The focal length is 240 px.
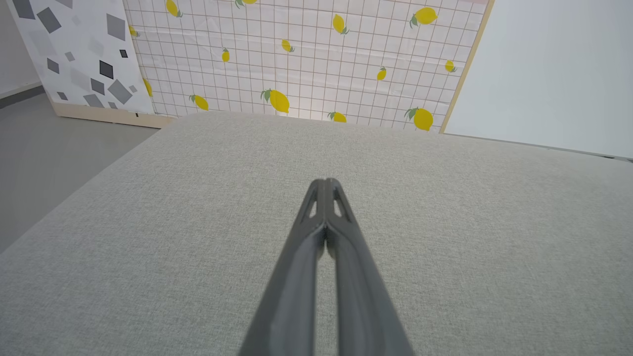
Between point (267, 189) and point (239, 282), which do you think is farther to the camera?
point (267, 189)

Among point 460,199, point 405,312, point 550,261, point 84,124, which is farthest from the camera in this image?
point 84,124

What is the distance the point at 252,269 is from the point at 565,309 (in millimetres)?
293

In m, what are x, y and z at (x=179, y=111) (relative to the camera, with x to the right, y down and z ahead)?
(-0.610, -0.258, 1.088)

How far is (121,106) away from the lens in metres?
1.108

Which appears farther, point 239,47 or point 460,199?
point 239,47

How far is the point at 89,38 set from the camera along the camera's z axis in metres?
0.939

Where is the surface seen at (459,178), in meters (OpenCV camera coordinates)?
(0.212, 0.015, 0.353)

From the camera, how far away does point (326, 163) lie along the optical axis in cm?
36.1

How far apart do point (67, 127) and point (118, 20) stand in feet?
2.104

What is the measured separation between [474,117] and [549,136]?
0.408m

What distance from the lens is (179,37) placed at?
909 mm

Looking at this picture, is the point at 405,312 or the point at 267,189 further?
the point at 267,189

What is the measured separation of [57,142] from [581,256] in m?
1.677

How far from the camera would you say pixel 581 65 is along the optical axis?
37.49 inches

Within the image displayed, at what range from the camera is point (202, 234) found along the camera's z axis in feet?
0.833

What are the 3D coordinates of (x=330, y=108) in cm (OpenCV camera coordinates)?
(6.7, -25.1, 101.1)

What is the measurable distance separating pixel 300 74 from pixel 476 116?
849mm

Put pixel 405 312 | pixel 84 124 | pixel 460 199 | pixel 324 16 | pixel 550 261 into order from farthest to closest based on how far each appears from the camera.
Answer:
pixel 84 124 > pixel 324 16 > pixel 460 199 > pixel 550 261 > pixel 405 312

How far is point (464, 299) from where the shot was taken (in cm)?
21.2

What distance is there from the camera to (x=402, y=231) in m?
0.265

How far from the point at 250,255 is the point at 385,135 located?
0.335 meters

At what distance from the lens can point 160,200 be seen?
0.291 meters
